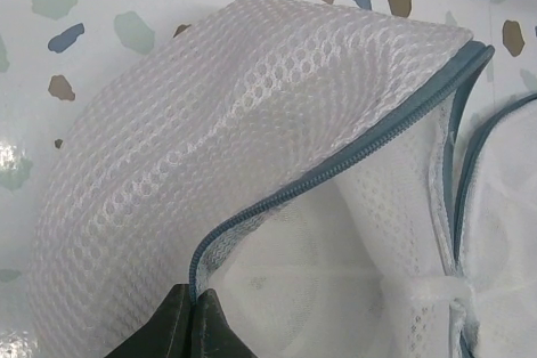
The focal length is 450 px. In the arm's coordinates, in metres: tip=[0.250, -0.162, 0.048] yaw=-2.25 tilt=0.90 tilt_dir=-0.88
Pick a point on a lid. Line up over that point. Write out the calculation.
Lid: pixel (517, 194)
Where the gripper would land: (176, 285)
Gap right in the picture ~ 0.177 m
Gap up in the picture ~ 0.043 m
Picture right, in the arm's axes = (cos(yaw), sin(yaw)) = (cos(-2.25), sin(-2.25)) = (-0.628, -0.778)
Picture up, in the arm's axes = (-sin(yaw), cos(yaw)) = (0.778, -0.628)
Move = gap right * picture right + gap up * picture up = 0.177 * (-0.628, -0.778) + 0.043 * (0.778, -0.628) = (-0.078, -0.165) m
Target = tip + move = (0.250, -0.162) + (-0.078, -0.165) = (0.172, -0.327) m
Distance to move = sqrt((-0.078)**2 + (-0.165)**2) = 0.183 m
Lined up before the move (within 0.02 m)? 0.183 >= 0.02, so no
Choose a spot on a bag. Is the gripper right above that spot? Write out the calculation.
Bag: pixel (284, 137)
Where the gripper would land: (176, 285)
Gap right in the picture ~ 0.028 m
Gap up in the picture ~ 0.053 m
Picture right, in the arm's axes = (cos(yaw), sin(yaw)) = (cos(-2.25), sin(-2.25)) = (-0.628, -0.778)
Picture up, in the arm's axes = (-sin(yaw), cos(yaw)) = (0.778, -0.628)
Move = gap right * picture right + gap up * picture up = 0.028 * (-0.628, -0.778) + 0.053 * (0.778, -0.628) = (0.024, -0.055) m
Target = tip + move = (0.250, -0.162) + (0.024, -0.055) = (0.274, -0.217) m
Distance to move = sqrt(0.024**2 + (-0.055)**2) = 0.060 m
Lined up (within 0.02 m)? 0.060 >= 0.02, so no
